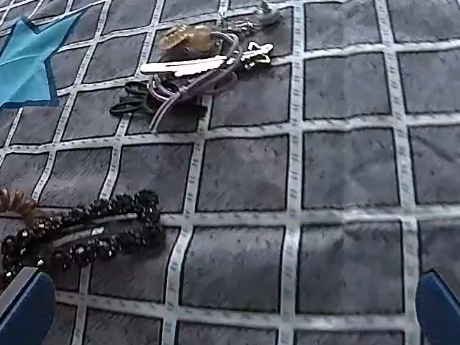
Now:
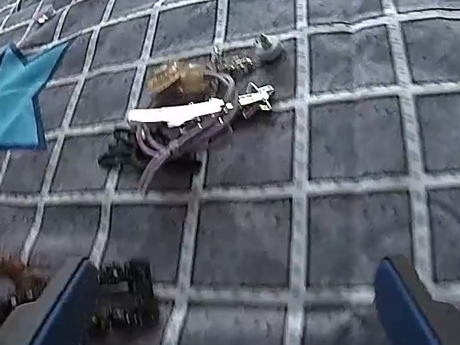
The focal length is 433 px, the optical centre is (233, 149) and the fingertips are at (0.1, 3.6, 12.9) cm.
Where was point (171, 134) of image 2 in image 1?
[180, 83]
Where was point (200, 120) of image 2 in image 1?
[206, 72]
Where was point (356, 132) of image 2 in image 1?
[345, 81]
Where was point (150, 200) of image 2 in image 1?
[159, 141]
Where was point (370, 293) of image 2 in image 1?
[360, 213]
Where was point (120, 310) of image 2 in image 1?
[129, 234]
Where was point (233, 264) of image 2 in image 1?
[236, 191]
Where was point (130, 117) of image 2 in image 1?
[141, 71]
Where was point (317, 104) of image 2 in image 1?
[311, 58]
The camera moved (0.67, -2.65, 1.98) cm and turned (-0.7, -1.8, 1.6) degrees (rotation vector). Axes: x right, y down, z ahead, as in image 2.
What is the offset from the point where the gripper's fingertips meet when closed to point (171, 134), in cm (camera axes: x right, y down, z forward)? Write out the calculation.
Match in image 1: (180, 83)
Lens distortion: small
Corrected for the turn = (180, 83) rotated by (0.7, 1.8, -1.6) degrees = (192, 79)
Parallax in y = 79 - 134 = -55 px
Pixels from centre = 79 - 149 = -70 px
Depth = (focal length · move down - pixels from centre · move ahead) / parallax = (433 · (-2.65) - (-70) · 1.98) / (-55) = (-1147.45 - (-138.6)) / (-55) = -1008.85 / (-55) = 18.3 cm
Right of the camera = (x - centre x) · depth / focal length = (171 - 233) · 18.3 / 433 = -2.6 cm
Down from the camera = (y - centre y) · depth / focal length = (134 - 149) · 18.3 / 433 = -0.6 cm
Offset = (right, down, depth) - fingertips = (-2.6, -0.6, 18.3) - (0.1, 3.6, 12.9) = (-2.7, -4.2, 5.4) cm
Between the fingers? no
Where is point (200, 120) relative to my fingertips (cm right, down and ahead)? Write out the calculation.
Match in image 1: (206, 72)
Lens distortion: small
Corrected for the turn = (206, 72) rotated by (0.7, 1.8, -1.6) degrees = (217, 67)
Parallax in y = 67 - 120 = -53 px
Pixels from centre = 67 - 149 = -82 px
Depth = (focal length · move down - pixels from centre · move ahead) / parallax = (433 · (-2.65) - (-82) · 1.98) / (-53) = (-1147.45 - (-162.36)) / (-53) = -985.09 / (-53) = 18.6 cm
Right of the camera = (x - centre x) · depth / focal length = (200 - 233) · 18.6 / 433 = -1.4 cm
Down from the camera = (y - centre y) · depth / focal length = (120 - 149) · 18.6 / 433 = -1.2 cm
Offset = (right, down, depth) - fingertips = (-1.4, -1.2, 18.6) - (0.1, 3.6, 12.9) = (-1.5, -4.8, 5.7) cm
Between the fingers? no
